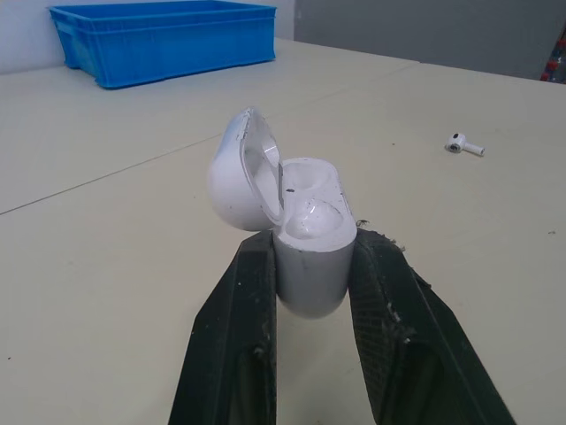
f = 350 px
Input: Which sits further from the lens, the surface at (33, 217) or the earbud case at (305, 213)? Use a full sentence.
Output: Comparing the earbud case at (305, 213) with the surface at (33, 217), the object at greater depth is the surface at (33, 217).
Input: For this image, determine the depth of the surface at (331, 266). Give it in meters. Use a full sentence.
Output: In camera coordinates, the surface at (331, 266) has a depth of 0.080 m.
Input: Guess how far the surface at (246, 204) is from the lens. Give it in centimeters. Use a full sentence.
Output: The surface at (246, 204) has a depth from the camera of 8.0 cm.
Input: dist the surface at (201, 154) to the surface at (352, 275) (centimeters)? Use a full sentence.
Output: Between the surface at (201, 154) and the surface at (352, 275), the distance is 23.3 cm.
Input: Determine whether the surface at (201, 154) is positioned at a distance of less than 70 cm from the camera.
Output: yes
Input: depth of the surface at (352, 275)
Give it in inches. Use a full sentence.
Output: The distance between the lens and the surface at (352, 275) is 3.4 in.
